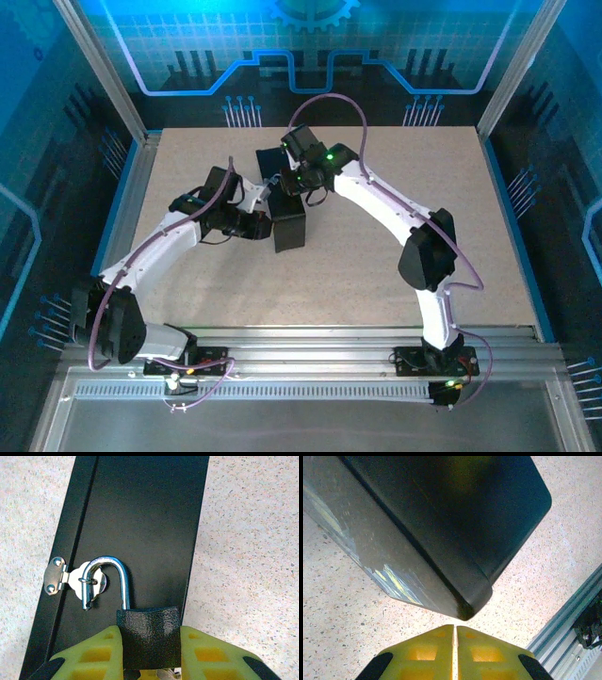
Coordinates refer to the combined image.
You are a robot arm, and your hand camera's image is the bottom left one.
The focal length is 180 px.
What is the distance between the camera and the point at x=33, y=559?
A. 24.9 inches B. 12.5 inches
B.
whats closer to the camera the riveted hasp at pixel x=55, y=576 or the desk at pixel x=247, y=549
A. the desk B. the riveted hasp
B.
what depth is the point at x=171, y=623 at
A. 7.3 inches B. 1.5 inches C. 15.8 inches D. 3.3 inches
D.
